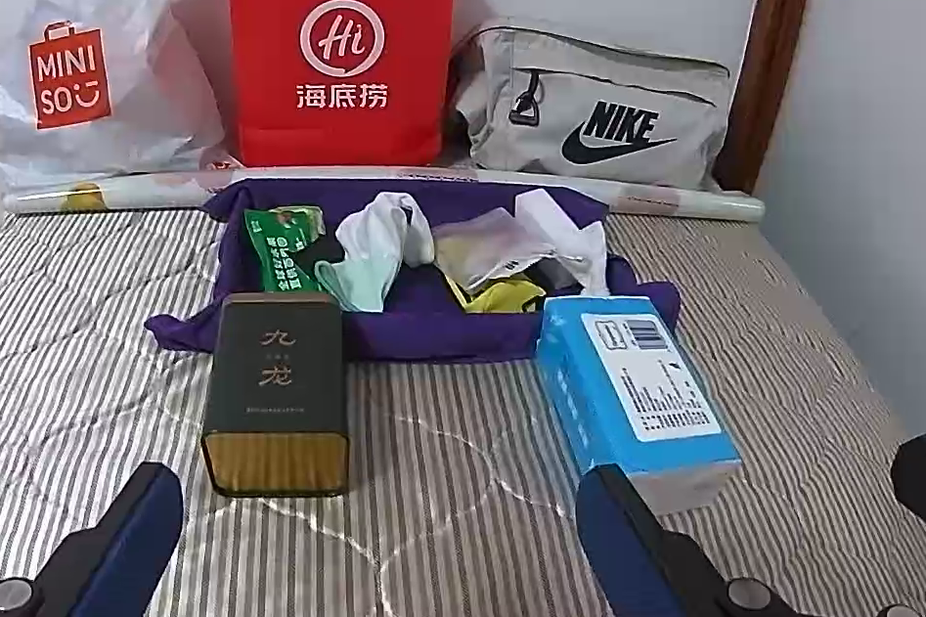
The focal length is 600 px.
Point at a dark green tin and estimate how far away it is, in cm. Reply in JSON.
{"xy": [276, 391], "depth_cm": 32.4}
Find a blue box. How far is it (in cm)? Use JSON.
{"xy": [634, 397], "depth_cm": 34.0}
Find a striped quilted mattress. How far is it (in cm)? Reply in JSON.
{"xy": [408, 572], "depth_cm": 31.1}
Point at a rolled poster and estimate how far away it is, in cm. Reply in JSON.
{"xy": [673, 201], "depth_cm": 62.5}
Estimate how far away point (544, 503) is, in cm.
34.9
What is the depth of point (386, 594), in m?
0.301
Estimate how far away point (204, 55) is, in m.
0.611
